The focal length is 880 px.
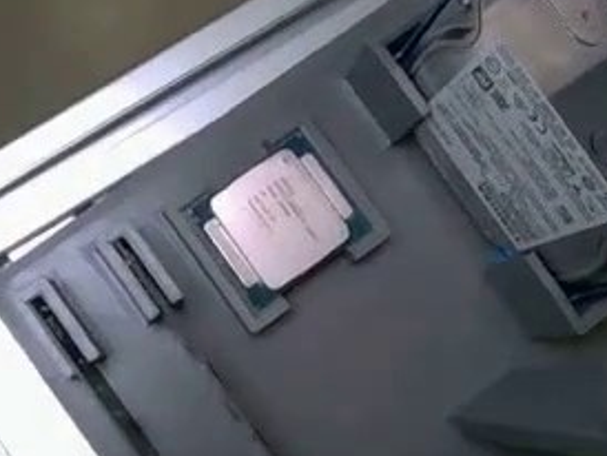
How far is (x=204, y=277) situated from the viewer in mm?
327

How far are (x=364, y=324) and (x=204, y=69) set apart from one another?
11.8 cm

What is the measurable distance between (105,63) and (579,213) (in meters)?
1.03

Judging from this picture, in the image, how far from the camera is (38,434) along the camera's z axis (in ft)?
1.03

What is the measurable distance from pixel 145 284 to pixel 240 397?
5.6 cm

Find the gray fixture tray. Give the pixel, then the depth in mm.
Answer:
[399, 379], 332 mm

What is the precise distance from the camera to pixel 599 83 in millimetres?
235

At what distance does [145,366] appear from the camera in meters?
0.32

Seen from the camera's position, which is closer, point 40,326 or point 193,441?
point 40,326

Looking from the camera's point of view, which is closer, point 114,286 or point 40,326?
point 40,326

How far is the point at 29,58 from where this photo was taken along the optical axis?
1203mm

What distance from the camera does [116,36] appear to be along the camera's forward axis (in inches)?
48.45

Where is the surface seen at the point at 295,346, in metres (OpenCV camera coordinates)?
(-0.003, 0.045, 0.328)

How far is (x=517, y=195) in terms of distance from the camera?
30.2cm

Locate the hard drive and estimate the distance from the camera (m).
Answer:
(585, 116), 0.246 m

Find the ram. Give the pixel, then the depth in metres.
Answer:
(136,421), 0.313 metres

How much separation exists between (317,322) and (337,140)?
0.07 m

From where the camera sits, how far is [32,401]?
316 mm

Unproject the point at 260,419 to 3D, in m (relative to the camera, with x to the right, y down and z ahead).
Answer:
(-0.016, 0.071, 0.320)

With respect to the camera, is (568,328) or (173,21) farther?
(173,21)
